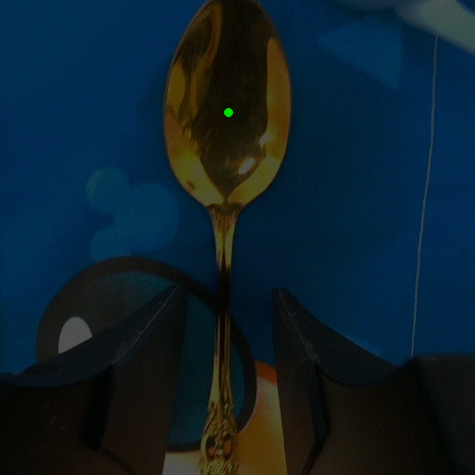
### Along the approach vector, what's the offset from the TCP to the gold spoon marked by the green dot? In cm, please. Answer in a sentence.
Only counting the approach direction, the gold spoon marked by the green dot is forward of the fingertip plane by 3.1 cm.

